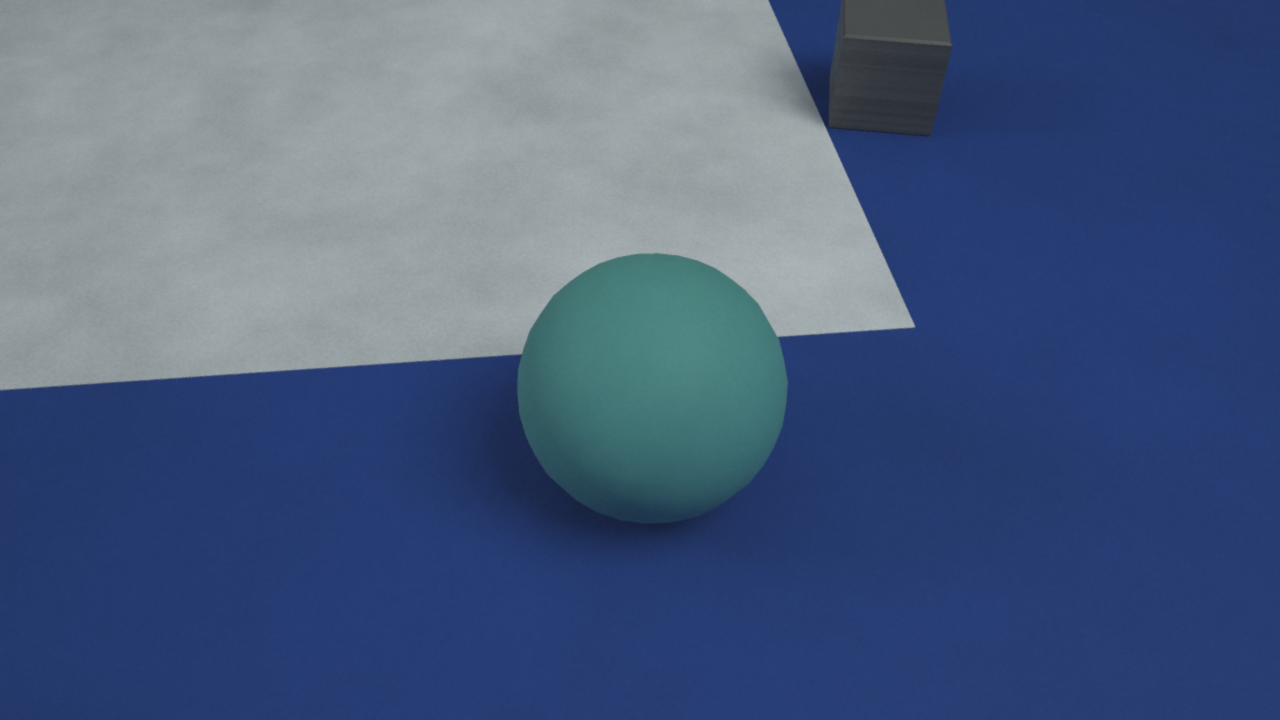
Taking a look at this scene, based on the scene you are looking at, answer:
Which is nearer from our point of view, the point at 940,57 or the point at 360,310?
the point at 360,310

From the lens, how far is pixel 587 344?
0.200 m

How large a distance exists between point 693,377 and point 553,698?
0.222ft

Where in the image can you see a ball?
(652, 388)

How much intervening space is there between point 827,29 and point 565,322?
9.73 inches

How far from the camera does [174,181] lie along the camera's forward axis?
12.78 inches

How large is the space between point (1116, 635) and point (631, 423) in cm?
11.0

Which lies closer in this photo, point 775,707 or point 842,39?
point 775,707

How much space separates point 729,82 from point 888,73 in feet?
0.200

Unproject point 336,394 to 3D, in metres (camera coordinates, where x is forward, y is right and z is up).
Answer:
(0.260, -0.075, -0.009)

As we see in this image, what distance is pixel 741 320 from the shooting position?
0.675 feet

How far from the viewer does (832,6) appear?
418 millimetres

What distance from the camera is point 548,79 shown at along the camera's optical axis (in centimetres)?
37.3

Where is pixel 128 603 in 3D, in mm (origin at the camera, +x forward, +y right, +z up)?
(217, -105, -50)

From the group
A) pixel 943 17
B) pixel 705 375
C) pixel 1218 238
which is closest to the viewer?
pixel 705 375

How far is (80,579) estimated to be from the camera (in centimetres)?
22.1

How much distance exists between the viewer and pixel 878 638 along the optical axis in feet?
0.700

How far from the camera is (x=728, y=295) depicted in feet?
0.682
